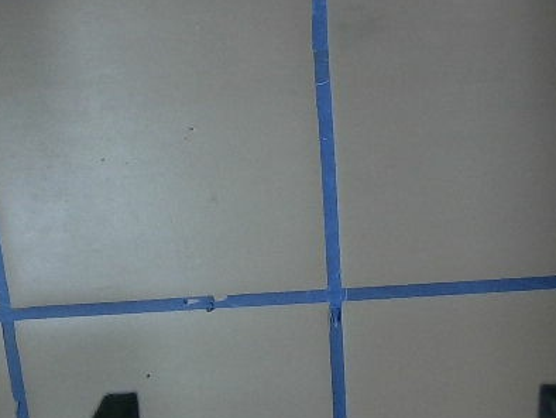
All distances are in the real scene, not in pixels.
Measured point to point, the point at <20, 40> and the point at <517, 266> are 38.4 centimeters apart.
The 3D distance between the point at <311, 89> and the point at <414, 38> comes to 7.7 centimeters.
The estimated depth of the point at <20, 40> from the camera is 44.6 centimeters.
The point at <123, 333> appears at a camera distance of 50.2 centimeters.
